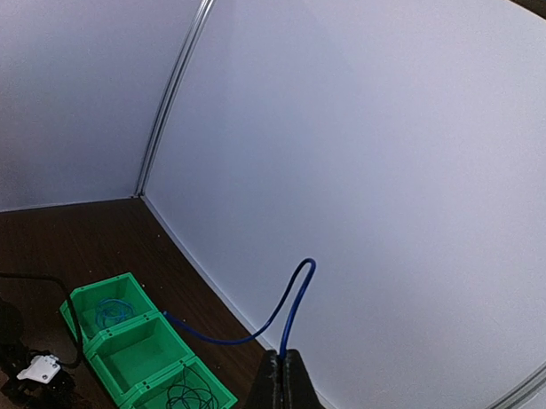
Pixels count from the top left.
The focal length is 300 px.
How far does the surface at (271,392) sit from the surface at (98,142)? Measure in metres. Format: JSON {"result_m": 0.941}
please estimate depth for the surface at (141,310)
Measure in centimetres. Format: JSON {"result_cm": 59.1}
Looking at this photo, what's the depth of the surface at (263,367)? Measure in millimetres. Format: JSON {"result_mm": 78}
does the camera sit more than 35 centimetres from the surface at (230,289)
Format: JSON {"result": true}
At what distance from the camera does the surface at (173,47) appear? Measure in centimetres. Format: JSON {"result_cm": 79.1}
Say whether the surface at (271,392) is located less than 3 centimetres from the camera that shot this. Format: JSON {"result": false}
